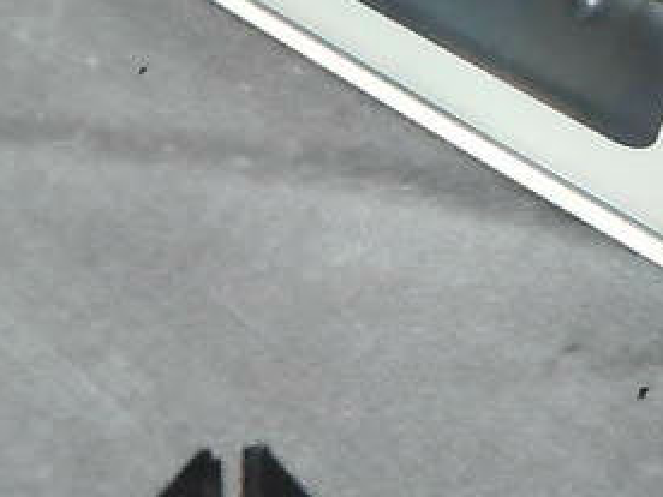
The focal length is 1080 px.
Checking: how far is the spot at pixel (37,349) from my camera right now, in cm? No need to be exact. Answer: about 37 centimeters
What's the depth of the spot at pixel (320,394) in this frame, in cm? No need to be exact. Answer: about 36 centimeters
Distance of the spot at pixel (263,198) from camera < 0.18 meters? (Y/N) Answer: N
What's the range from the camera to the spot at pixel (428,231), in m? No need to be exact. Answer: about 0.38 meters
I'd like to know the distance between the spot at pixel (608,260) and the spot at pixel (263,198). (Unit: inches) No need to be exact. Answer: about 5 inches
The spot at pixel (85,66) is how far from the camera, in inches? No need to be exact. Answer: about 17 inches
